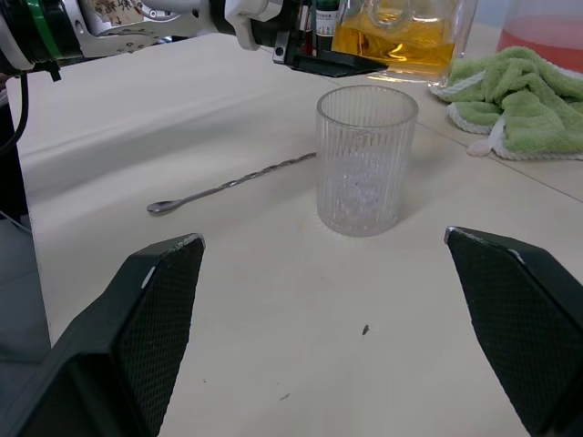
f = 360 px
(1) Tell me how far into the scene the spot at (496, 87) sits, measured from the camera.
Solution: Looks like 370 millimeters.
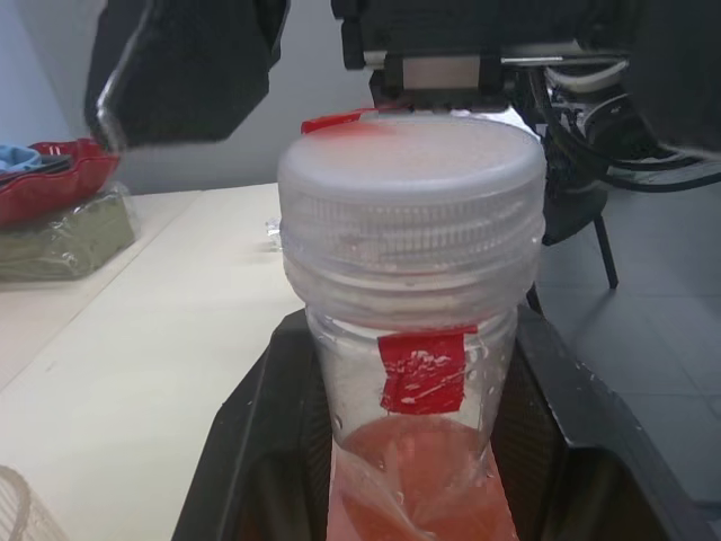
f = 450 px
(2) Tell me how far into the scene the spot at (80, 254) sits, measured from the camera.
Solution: Looks like 454 millimeters.
